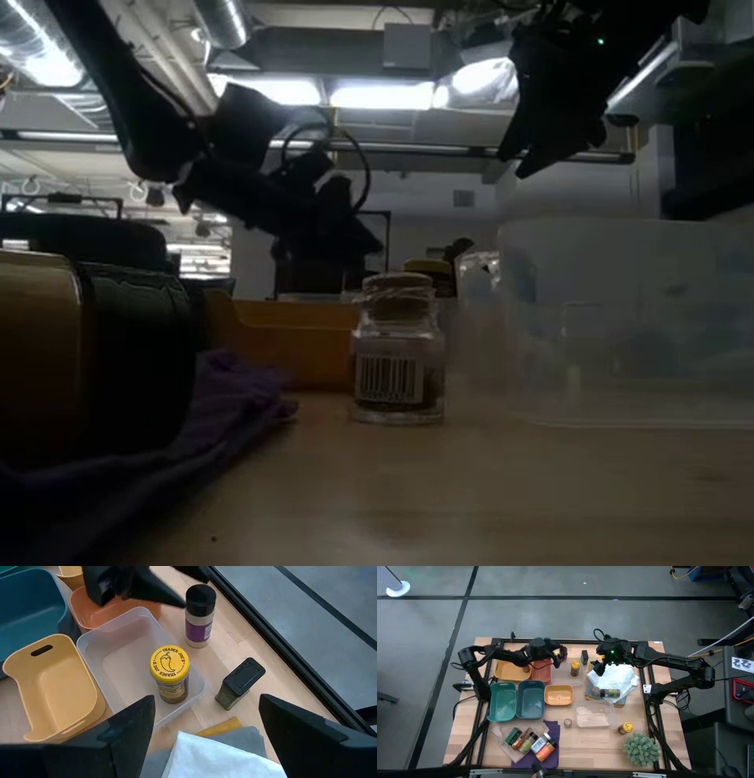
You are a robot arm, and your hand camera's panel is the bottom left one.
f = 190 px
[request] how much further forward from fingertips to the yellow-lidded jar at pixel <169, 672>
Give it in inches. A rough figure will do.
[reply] 5 in more.
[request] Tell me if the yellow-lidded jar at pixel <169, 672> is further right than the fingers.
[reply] No.
